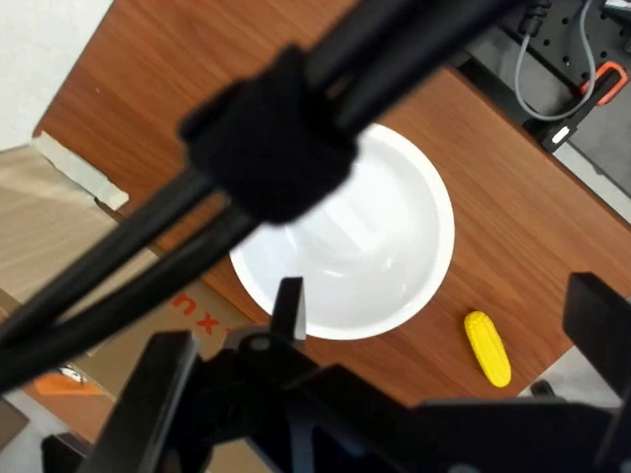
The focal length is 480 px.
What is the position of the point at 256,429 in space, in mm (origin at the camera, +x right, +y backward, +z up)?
(-14, -117, -46)

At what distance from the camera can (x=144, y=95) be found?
541mm

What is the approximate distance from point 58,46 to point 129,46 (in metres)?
0.683

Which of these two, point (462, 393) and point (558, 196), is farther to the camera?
point (462, 393)

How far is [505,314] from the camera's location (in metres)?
0.511

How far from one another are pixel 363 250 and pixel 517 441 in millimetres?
444

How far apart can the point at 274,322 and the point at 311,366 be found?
0.024 m

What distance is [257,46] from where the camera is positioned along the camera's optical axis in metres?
0.505

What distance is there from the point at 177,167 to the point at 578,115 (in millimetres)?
431

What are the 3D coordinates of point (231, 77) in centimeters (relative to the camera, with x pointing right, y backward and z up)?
(-8.7, -51.7, 16.8)

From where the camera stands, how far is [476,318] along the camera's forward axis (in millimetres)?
498

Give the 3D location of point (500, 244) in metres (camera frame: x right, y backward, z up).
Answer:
(0.196, -0.497, -0.009)

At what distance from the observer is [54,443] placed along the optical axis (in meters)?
1.848

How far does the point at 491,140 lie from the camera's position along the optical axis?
1.575 ft

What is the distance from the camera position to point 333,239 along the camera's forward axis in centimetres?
53.0

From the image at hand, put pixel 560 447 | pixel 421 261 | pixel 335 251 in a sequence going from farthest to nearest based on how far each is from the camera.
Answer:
pixel 335 251, pixel 421 261, pixel 560 447

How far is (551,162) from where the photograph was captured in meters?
0.473

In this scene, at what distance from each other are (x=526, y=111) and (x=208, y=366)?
48.6 centimetres

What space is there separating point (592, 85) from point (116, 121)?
50.8 cm

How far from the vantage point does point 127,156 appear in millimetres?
561

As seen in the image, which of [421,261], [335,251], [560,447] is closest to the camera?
[560,447]

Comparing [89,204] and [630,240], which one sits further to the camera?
[89,204]

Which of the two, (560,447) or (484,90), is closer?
(560,447)
